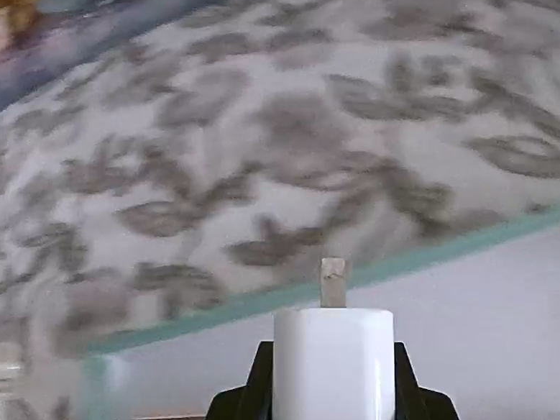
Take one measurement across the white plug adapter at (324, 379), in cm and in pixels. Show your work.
Actual size: about 2.5 cm
Edge pixels: (272, 379), (395, 380)
Apparent size = sqrt((395 - 272)^2 + (380 - 379)^2) = 123 px
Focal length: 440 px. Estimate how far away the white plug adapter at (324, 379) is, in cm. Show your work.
Distance = focal length * actual size / apparent size = 440 * 2.5 / 123 = 8.9 cm
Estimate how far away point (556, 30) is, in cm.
24.0
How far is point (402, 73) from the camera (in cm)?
25.2
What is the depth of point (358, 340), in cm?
8.9
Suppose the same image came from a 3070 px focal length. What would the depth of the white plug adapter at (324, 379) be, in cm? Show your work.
Distance = focal length * actual size / apparent size = 3070 * 2.5 / 123 = 62.4 cm
